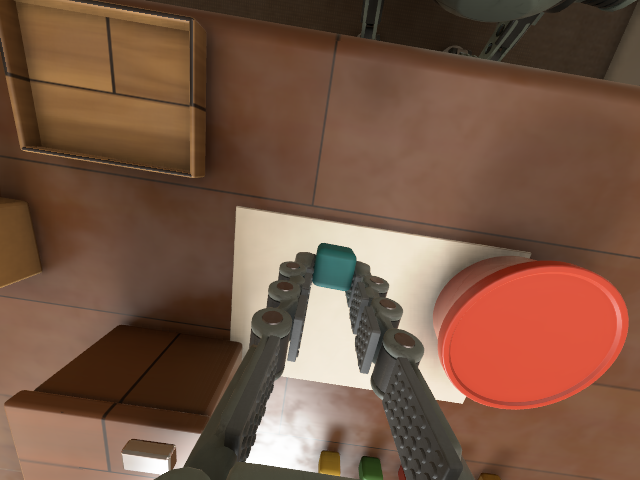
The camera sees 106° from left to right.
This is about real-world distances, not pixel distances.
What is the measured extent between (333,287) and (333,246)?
2.5 centimetres

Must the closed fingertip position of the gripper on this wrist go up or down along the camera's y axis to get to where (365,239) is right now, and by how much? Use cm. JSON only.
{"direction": "up", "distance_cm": 2.8}

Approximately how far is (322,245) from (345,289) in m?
0.030

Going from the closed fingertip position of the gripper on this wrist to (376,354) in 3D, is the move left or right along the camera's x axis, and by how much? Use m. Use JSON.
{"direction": "right", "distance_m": 0.018}

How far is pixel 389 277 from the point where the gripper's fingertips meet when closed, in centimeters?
9.4

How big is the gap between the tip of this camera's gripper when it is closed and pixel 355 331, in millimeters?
33

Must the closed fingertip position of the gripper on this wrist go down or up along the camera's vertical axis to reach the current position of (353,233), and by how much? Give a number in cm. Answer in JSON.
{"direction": "up", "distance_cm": 3.3}

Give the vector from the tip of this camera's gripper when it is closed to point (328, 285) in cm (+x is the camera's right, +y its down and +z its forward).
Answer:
(-0.2, -0.1, -0.5)

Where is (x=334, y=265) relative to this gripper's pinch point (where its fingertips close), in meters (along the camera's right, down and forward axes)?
(0.002, -0.013, -0.008)

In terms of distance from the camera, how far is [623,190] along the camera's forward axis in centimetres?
19.5

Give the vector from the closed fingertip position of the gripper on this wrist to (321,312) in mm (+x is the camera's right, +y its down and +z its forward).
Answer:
(-5, 43, 88)

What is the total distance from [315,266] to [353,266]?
0.87 inches

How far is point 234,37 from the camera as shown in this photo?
172 millimetres

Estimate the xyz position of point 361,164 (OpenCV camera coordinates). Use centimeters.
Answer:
(3.4, -6.1, 19.5)

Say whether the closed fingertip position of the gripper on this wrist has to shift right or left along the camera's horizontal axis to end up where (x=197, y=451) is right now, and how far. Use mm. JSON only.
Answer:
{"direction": "left", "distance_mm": 34}

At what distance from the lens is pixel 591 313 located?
0.176m

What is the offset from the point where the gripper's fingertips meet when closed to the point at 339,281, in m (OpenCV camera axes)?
(0.005, -0.003, -0.006)

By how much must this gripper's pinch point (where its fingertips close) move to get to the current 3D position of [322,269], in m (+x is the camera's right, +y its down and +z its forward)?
(-0.005, -0.010, -0.007)

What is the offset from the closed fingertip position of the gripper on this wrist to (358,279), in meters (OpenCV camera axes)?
(0.016, -0.005, -0.007)

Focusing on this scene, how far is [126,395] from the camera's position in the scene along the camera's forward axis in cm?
17.9
